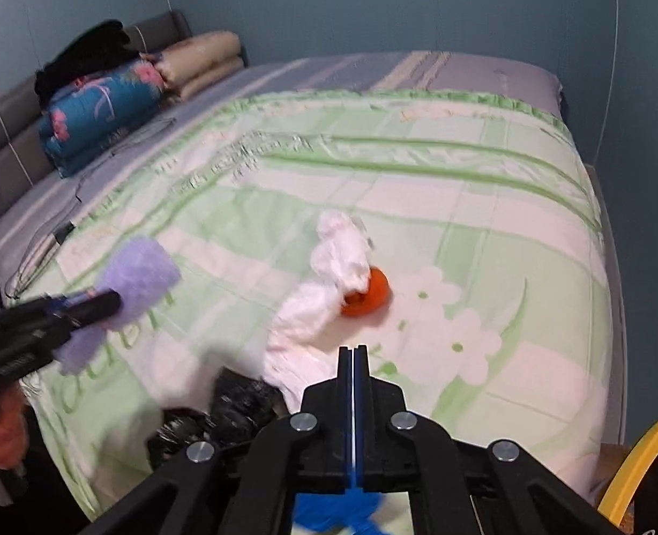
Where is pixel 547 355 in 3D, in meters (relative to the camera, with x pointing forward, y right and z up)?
(0.214, 0.173, -0.071)

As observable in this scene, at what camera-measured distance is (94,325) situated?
7.13 inches

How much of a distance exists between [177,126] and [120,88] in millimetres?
428

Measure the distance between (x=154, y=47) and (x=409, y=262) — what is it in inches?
92.28

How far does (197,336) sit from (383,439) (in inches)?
11.16

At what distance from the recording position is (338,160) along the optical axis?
518 millimetres

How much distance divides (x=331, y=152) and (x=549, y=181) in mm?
351

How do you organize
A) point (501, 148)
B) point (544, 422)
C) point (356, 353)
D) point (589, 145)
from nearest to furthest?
1. point (356, 353)
2. point (544, 422)
3. point (501, 148)
4. point (589, 145)

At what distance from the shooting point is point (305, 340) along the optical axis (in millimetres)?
261

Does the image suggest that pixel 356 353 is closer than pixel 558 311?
Yes

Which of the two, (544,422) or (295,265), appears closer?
(544,422)

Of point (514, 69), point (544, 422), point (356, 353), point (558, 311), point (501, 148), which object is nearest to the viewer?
point (356, 353)

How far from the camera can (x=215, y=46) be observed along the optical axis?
151.4 cm

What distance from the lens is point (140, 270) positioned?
201 mm

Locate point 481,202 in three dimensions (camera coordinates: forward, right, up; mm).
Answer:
(354, 178, 78)

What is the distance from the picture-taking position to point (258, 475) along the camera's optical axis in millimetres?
61

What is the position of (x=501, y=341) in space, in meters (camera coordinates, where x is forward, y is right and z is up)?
(0.233, 0.137, -0.060)

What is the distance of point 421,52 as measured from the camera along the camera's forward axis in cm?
126.8

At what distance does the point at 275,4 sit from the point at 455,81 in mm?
1306

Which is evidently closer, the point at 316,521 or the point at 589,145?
the point at 316,521

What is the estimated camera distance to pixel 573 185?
1.193 ft

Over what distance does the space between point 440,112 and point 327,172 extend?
0.895 feet

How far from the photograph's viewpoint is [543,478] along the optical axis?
0.166 ft
